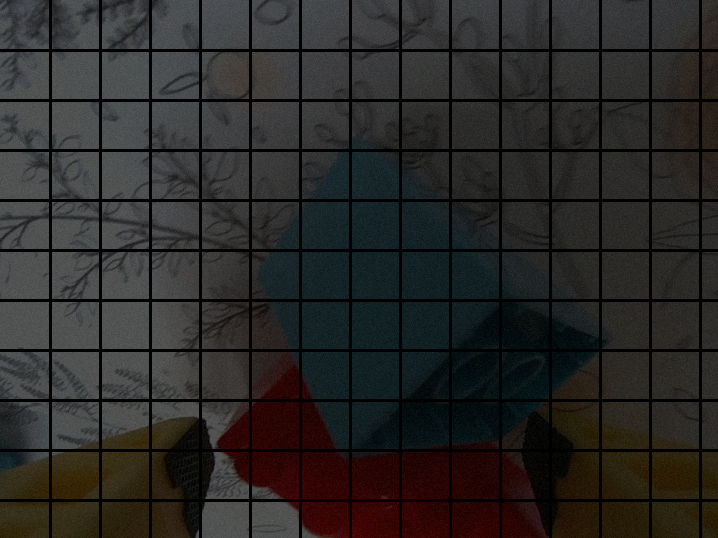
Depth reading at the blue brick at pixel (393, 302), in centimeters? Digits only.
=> 6.2
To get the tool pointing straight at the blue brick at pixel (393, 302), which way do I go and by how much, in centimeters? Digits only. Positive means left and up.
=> -0.3, +4.1
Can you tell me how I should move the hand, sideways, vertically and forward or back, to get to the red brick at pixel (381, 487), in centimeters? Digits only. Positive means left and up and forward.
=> -0.2, -0.1, -1.3
